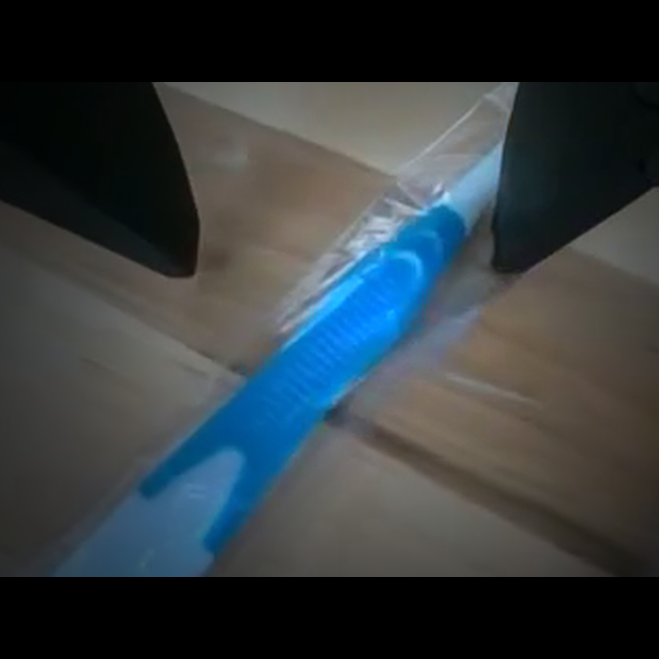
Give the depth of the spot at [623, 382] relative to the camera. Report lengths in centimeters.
about 8.9 centimeters
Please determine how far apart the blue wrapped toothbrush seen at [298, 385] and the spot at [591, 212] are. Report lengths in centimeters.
about 4.4 centimeters
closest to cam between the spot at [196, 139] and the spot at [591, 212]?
the spot at [591, 212]
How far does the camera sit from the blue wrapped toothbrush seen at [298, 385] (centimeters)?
about 9.3 centimeters
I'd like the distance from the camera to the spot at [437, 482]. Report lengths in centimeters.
about 8.5 centimeters
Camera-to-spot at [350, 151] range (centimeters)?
about 11.4 centimeters
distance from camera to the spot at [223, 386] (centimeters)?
about 9.6 centimeters
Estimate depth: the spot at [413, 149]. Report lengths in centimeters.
about 11.3 centimeters
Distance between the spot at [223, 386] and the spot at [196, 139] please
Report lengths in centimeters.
about 4.7 centimeters
